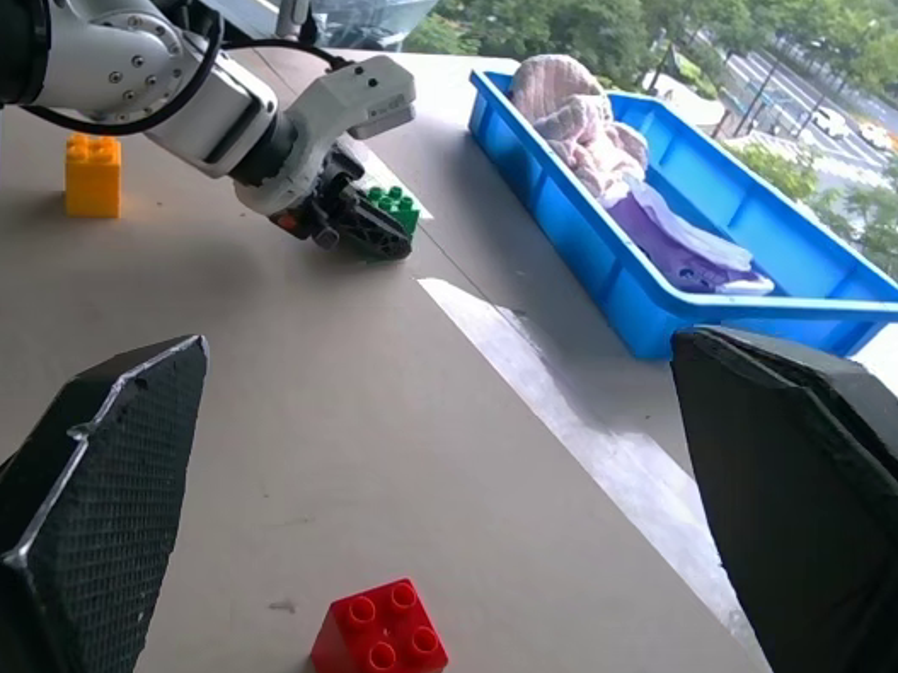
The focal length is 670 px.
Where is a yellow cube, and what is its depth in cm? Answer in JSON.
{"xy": [92, 164], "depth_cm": 38.0}
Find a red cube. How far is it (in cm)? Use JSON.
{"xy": [377, 641], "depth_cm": 21.4}
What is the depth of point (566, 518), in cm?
31.3
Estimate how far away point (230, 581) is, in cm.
25.2
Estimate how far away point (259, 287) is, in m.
0.390
